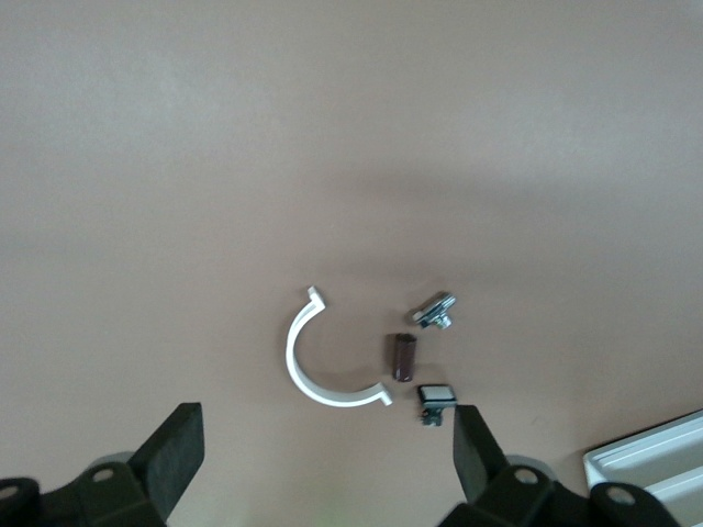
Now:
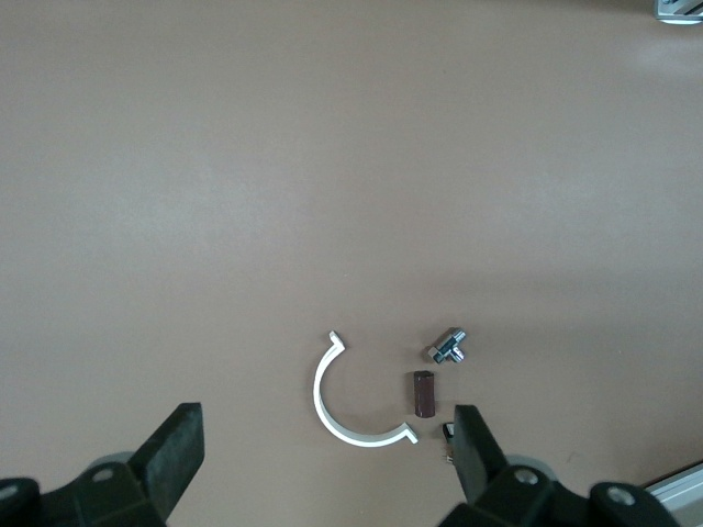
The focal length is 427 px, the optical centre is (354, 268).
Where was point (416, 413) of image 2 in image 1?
[393, 375]
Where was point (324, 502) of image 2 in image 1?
[290, 454]
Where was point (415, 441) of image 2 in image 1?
[389, 403]
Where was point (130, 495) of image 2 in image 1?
on the gripper
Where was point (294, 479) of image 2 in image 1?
[260, 432]
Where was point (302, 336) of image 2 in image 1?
[277, 289]
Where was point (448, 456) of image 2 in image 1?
[420, 417]
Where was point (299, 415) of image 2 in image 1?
[268, 371]
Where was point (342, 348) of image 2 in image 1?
[321, 306]
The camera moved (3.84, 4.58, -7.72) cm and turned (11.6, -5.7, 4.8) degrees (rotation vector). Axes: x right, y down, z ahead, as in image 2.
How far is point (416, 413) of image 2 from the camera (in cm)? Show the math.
In image 1: (393, 375)
Lens distortion: small
Without the rotation = (393, 375) rotated by (-11.6, 5.7, -4.8) degrees = (455, 470)
Parallax in y = 470 - 413 = 57 px
Pixels from centre = 470 - 268 = 202 px
Depth = (focal length · move down - pixels from centre · move ahead) / parallax = (427 · 4.58 - 202 · (-7.72)) / 57 = (1955.66 - (-1559.44)) / 57 = 3515.1 / 57 = 61.7 cm
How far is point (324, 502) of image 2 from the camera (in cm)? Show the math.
In image 1: (290, 454)
Lens distortion: small
Without the rotation = (290, 454) rotated by (-11.6, 5.7, -4.8) degrees = (349, 570)
Parallax in y = 570 - 502 = 68 px
Pixels from centre = 570 - 268 = 302 px
Depth = (focal length · move down - pixels from centre · move ahead) / parallax = (427 · 4.58 - 302 · (-7.72)) / 68 = (1955.66 - (-2331.44)) / 68 = 4287.1 / 68 = 63.0 cm
